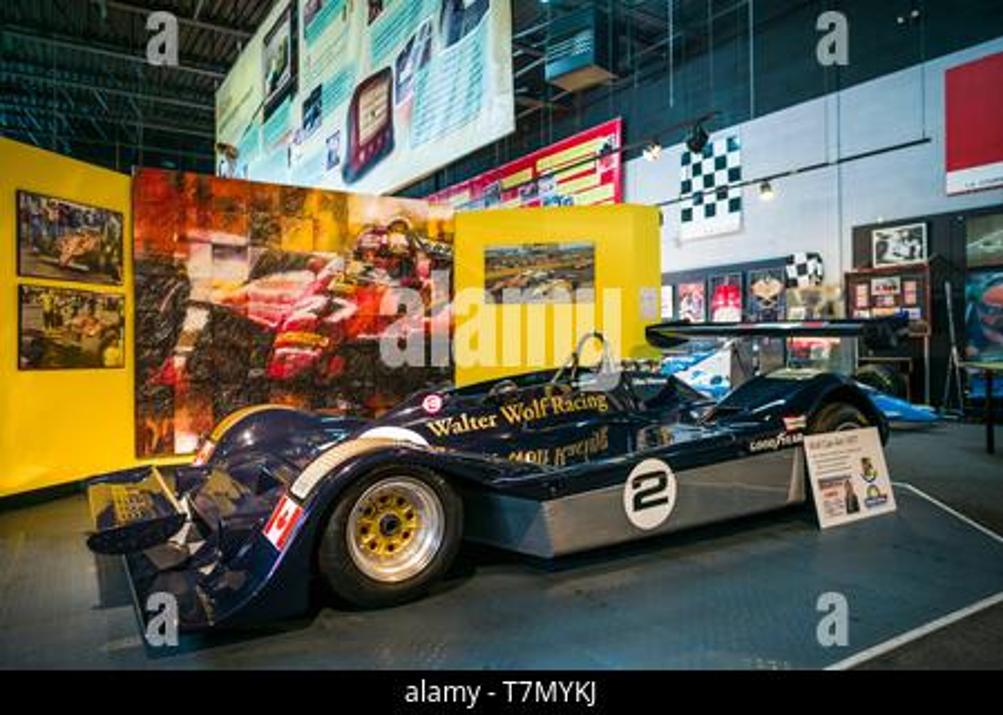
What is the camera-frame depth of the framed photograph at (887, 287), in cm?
812.1
